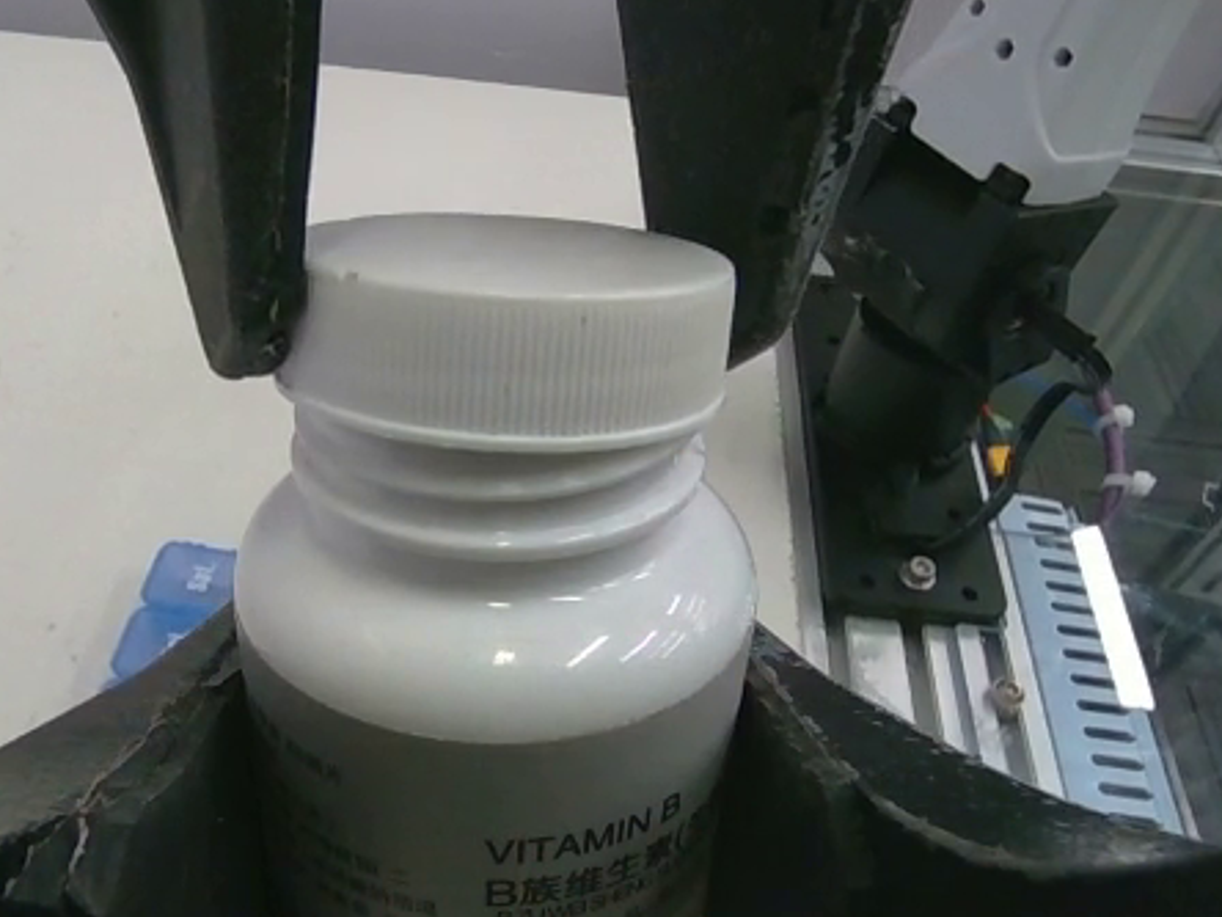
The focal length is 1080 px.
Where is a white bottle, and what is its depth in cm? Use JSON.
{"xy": [496, 579], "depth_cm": 8.6}
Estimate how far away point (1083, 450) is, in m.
0.479
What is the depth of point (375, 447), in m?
0.083
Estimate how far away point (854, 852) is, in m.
0.075
